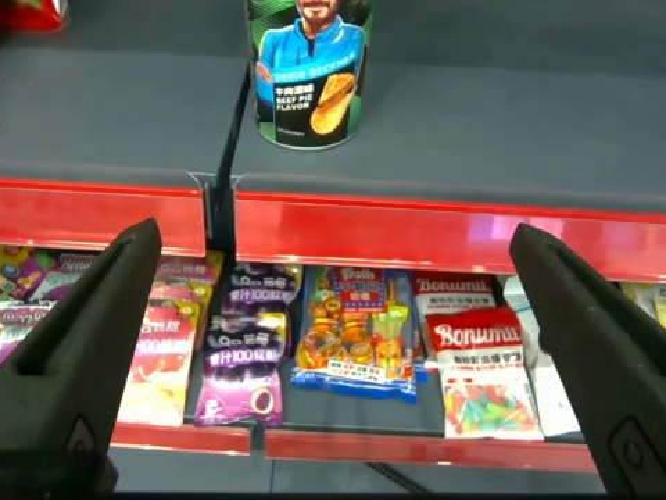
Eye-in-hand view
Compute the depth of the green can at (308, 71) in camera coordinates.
23.1 cm.
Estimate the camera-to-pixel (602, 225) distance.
25.4 cm.
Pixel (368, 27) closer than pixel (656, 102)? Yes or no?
Yes.
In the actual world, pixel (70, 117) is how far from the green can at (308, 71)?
16.1 cm.
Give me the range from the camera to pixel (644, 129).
30.5 cm.
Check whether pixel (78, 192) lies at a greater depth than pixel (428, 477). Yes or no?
No.
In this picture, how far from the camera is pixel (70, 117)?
27.7 cm.
